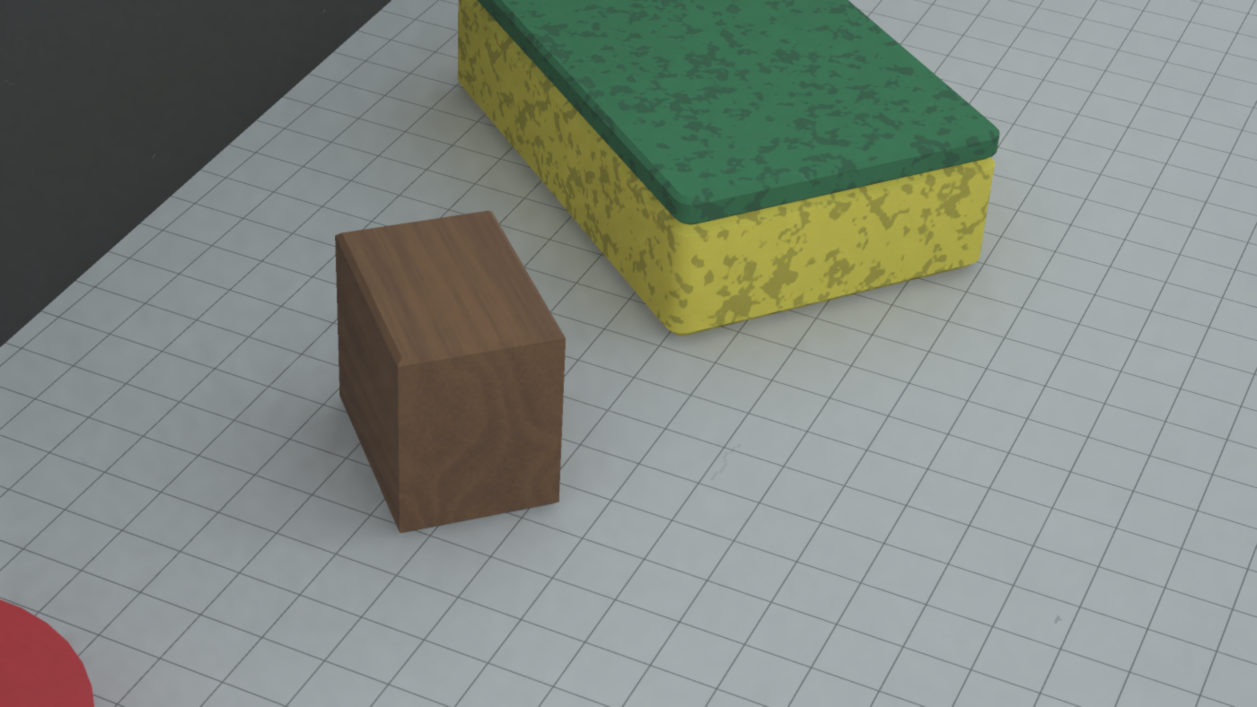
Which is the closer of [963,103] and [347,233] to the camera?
[347,233]

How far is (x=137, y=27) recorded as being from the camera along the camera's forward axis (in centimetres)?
45.8

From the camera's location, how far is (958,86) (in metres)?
0.543

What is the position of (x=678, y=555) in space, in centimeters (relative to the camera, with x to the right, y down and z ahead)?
(0.9, 3.5, 40.2)

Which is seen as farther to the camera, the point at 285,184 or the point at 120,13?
the point at 285,184

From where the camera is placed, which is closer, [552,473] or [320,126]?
[552,473]

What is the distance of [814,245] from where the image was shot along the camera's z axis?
0.455 m

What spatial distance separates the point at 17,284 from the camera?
44.2cm

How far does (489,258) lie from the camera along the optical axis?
407 millimetres

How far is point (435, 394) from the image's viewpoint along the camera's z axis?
388 millimetres

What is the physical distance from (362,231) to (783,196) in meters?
0.083

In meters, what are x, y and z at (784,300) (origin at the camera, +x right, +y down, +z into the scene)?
(0.031, -0.010, 0.460)

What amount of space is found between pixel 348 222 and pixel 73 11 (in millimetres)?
76

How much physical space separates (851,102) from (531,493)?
114 mm

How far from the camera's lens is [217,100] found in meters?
0.496

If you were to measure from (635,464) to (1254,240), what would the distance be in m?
0.156

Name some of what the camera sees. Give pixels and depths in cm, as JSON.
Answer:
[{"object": "block", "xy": [449, 370], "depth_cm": 38.6}]

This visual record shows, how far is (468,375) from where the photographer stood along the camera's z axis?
388 mm
